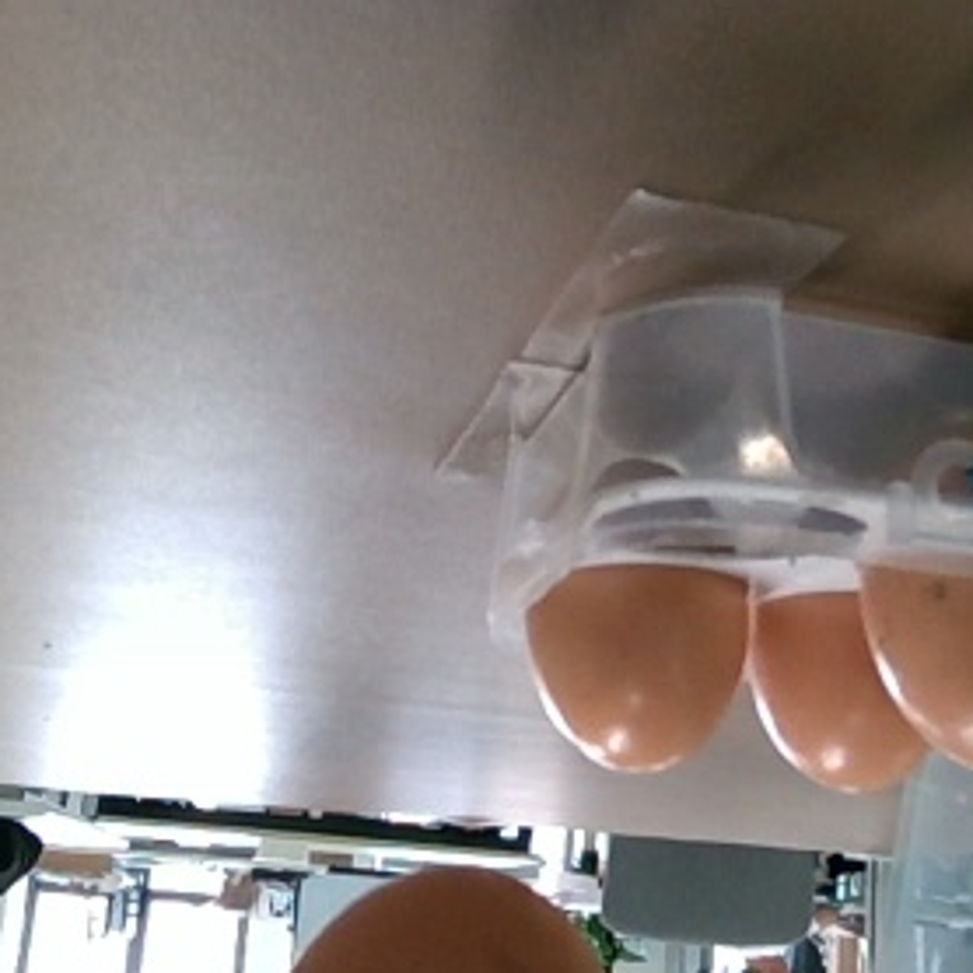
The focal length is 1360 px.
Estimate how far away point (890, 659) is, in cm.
21.8
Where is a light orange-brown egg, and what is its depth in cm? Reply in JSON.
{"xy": [834, 715], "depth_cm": 24.7}
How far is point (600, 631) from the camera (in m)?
0.227
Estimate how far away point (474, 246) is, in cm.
19.5
